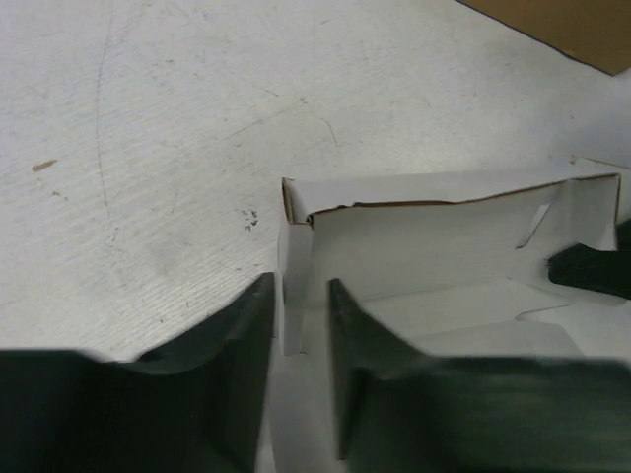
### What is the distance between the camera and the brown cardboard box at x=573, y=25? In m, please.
0.253 metres

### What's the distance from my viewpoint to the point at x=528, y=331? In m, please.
0.220 metres

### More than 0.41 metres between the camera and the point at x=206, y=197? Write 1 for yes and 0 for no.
0

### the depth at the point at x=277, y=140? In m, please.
0.226 metres

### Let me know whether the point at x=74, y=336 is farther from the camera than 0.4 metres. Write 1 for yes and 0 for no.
0

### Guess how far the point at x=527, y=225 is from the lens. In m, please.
0.215 metres

